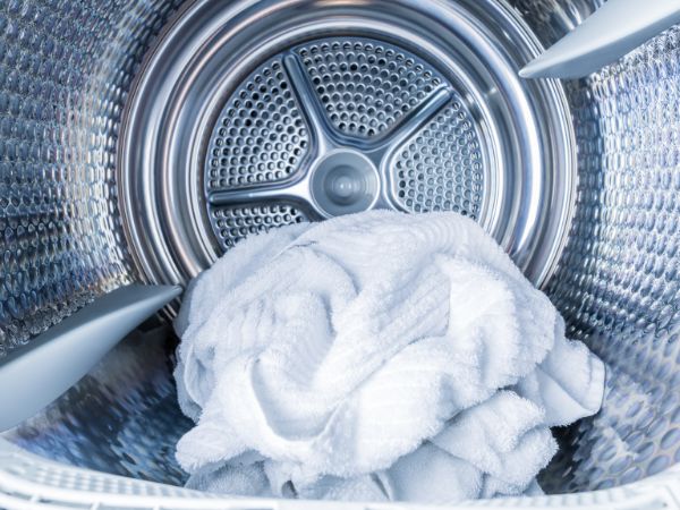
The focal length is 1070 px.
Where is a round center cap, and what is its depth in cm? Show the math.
Pixel: (345, 183)
Edges: (312, 192), (376, 175)
Apparent span = √((376 − 312)² + (192 − 175)²) = 66 px
Actual span ≈ 8.4 cm
Distance from the camera = focal length × actual span ÷ apparent span = 1070 × 8.4 ÷ 66 = 136.2 cm
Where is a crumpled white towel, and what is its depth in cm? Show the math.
Pixel: (375, 364)
Edges: (178, 364), (603, 367)
Apparent span = √((603 − 178)² + (367 − 364)²) = 425 px
Actual span ≈ 39.7 cm
Distance from the camera = focal length × actual span ÷ apparent span = 1070 × 39.7 ÷ 425 = 100.0 cm
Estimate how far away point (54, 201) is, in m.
1.131
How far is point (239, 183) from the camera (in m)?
1.335
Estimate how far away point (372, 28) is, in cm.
131.5
